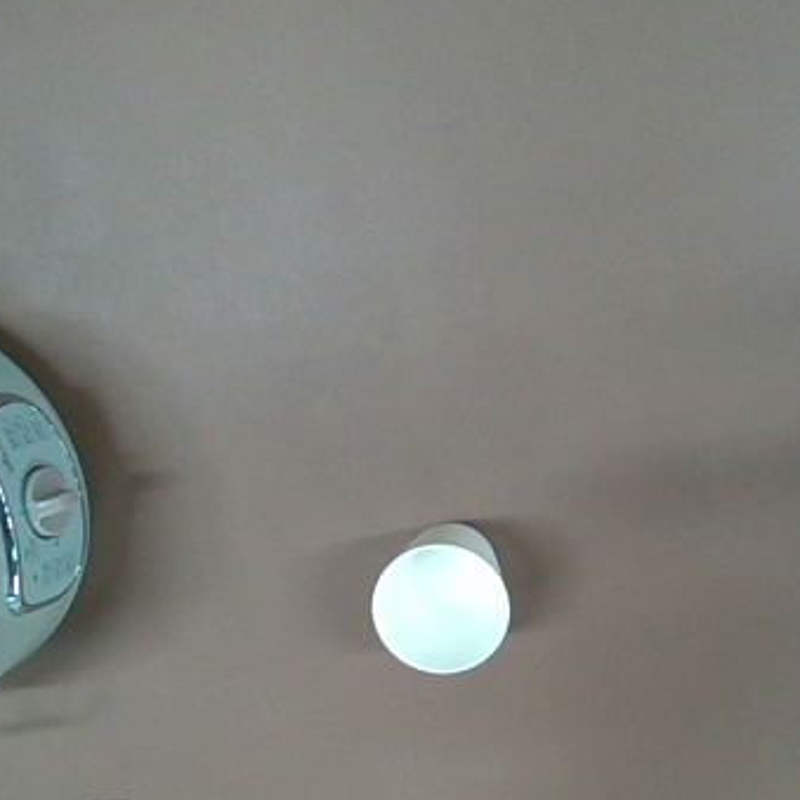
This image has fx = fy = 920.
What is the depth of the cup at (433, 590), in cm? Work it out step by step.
Physical span ≈ 7.5 cm
Endpoints: (399, 556), (495, 651)
Apparent span = sqrt((495 - 399)^2 + (651 - 556)^2) = 135 px
Depth = focal length * physical span / apparent span = 920 * 7.5 / 135 = 51.1 cm
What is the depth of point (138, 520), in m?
0.598
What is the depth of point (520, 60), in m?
0.515
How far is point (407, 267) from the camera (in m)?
0.547
